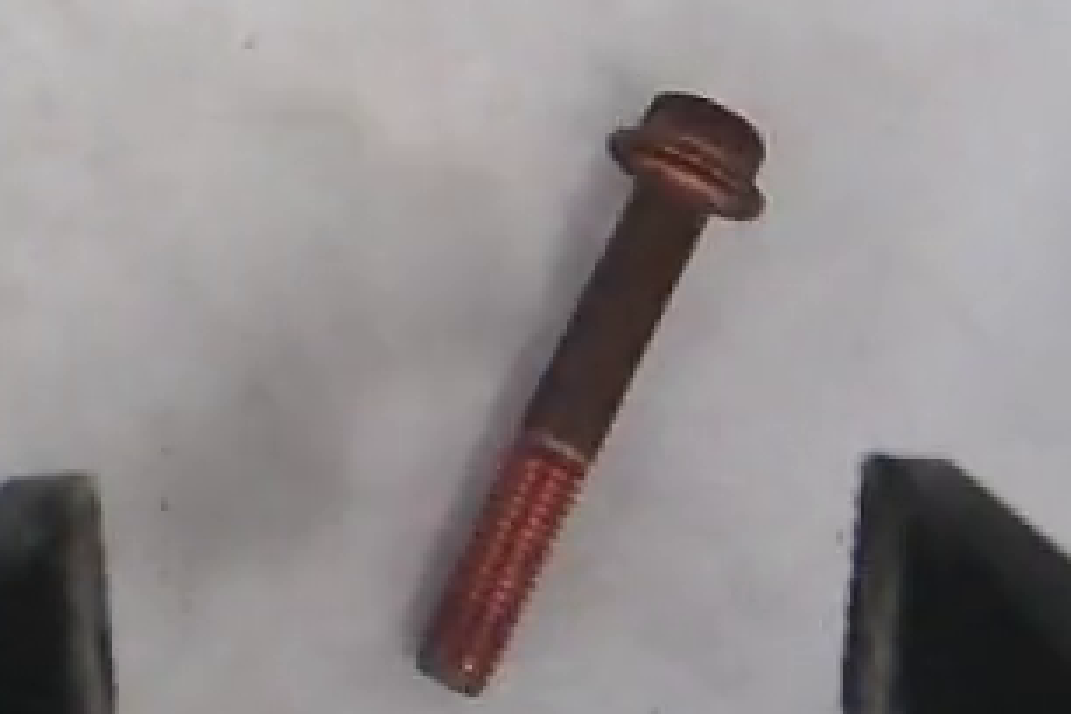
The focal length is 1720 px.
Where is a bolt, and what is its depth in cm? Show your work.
Position in the image: (614, 365)
Endpoints: (421, 635), (722, 110)
Span in pixels = √((722 - 421)² + (635 - 110)²) = 605 px
True span ≈ 7.6 cm
Depth = focal length · true span / span in pixels = 1720 · 7.6 / 605 = 21.6 cm
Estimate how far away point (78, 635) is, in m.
0.112
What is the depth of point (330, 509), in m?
0.210
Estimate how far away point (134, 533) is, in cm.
20.2
